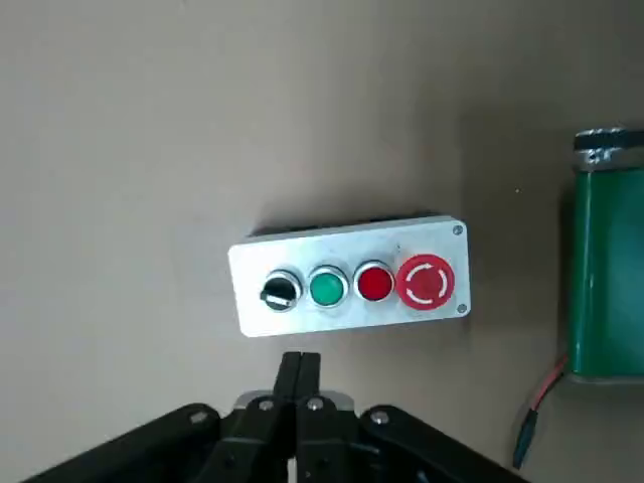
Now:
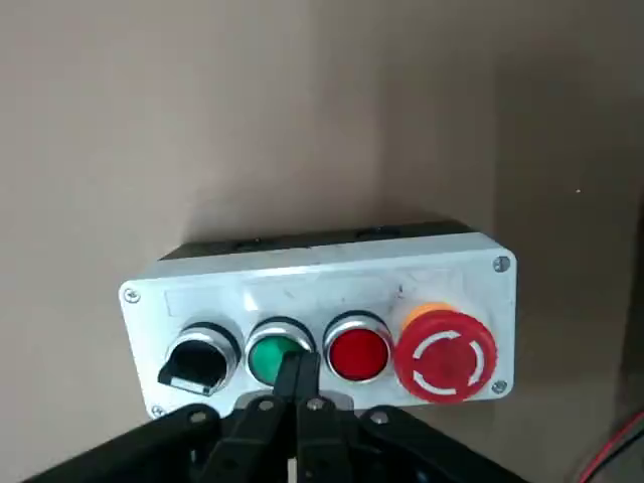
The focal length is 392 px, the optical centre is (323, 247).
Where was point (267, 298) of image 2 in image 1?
[318, 253]
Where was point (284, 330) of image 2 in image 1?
[330, 271]
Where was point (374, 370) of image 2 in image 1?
[384, 293]
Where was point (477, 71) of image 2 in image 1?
[444, 116]
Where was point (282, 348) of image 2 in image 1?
[330, 280]
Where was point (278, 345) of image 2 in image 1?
[327, 279]
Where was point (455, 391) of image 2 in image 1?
[431, 301]
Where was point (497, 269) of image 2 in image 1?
[455, 233]
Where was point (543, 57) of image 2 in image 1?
[486, 107]
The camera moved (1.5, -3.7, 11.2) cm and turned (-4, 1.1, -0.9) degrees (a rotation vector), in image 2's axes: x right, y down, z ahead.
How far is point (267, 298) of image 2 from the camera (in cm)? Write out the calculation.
In image 1: (318, 253)
Lens distortion: small
Corrected for the turn = (318, 253) rotated by (4, -1.1, 0.9) degrees = (311, 225)
Shift in y = 225 − 298 = -73 px
Pixels from centre = 225 − 247 = -22 px
Depth = (focal length × move down − pixels from centre × move ahead) ÷ shift = (392 × (-3.7) − (-22) × 11.2) ÷ (-73) = (-1450.4 − (-246.4)) ÷ (-73) = -1204 ÷ (-73) = 16.5 cm
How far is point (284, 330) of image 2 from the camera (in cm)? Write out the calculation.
In image 1: (330, 271)
Lens distortion: small
Corrected for the turn = (330, 271) rotated by (4, -1.1, 0.9) degrees = (322, 244)
Shift in y = 244 − 330 = -86 px
Pixels from centre = 244 − 247 = -3 px
Depth = (focal length × move down − pixels from centre × move ahead) ÷ shift = (392 × (-3.7) − (-3) × 11.2) ÷ (-86) = (-1450.4 − (-33.6)) ÷ (-86) = -1416.8 ÷ (-86) = 16.5 cm
